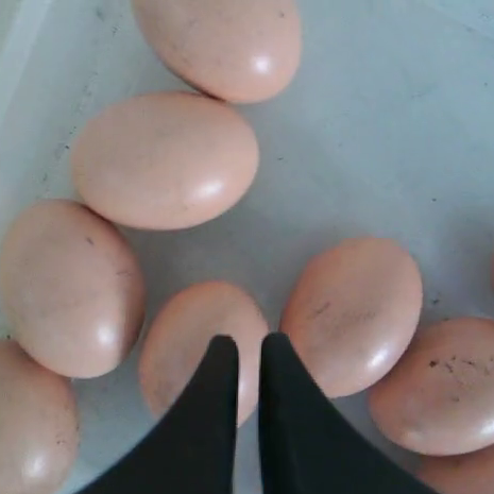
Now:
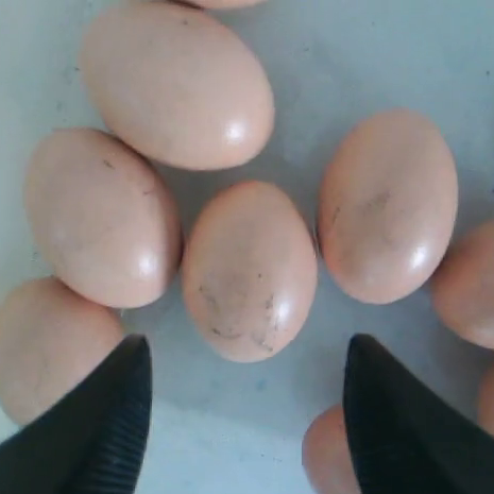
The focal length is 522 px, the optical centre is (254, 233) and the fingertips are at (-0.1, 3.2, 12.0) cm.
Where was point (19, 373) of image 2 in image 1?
out of view
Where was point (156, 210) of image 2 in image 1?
[125, 291]
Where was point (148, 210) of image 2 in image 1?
[117, 289]
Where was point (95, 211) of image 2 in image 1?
[67, 284]
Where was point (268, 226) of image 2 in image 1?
[230, 322]
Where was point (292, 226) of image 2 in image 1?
[254, 326]
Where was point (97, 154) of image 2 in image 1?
[80, 230]
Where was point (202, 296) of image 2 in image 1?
[156, 374]
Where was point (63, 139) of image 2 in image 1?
[48, 211]
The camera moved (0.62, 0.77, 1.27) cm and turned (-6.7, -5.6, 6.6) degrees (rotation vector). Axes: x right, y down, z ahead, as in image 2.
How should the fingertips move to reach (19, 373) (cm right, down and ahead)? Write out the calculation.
Same point in image 1: out of view, so can't triangulate
Depth by eye ≈ 15.5 cm
Right of the camera = (x − centre x) × depth / focal length = (19 − 254) × 15.5 / 522 = -7.0 cm
Down from the camera = (y − centre y) × depth / focal length = (373 − 233) × 15.5 / 522 = 4.2 cm
From the fingertips = (right, down, depth) − fingertips = (-7.0, 4.2, 15.5) − (-0.1, 3.2, 12.0) = (-6.9, 1.0, 3.5) cm
Between the fingers? no
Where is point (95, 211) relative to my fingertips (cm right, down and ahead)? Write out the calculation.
Same point in image 1: (67, 284)
Lens distortion: small
Without the rotation = (67, 284) rotated by (6.7, 5.6, -6.6) degrees = (127, 240)
Parallax in x = 127 − 95 = 32 px
Pixels from centre = 127 − 254 = -127 px
Depth = (focal length × move right − pixels from centre × move ahead) / parallax = (522 × 0.62 − (-127) × 1.27) / 32 = (323.64 − (-161.29)) / 32 = 484.93 / 32 = 15.2 cm
Right of the camera = (x − centre x) × depth / focal length = (95 − 254) × 15.2 / 522 = -4.6 cm
Down from the camera = (y − centre y) × depth / focal length = (211 − 233) × 15.2 / 522 = -0.6 cm
From the fingertips = (right, down, depth) − fingertips = (-4.6, -0.6, 15.2) − (-0.1, 3.2, 12.0) = (-4.5, -3.8, 3.2) cm
Between the fingers? no
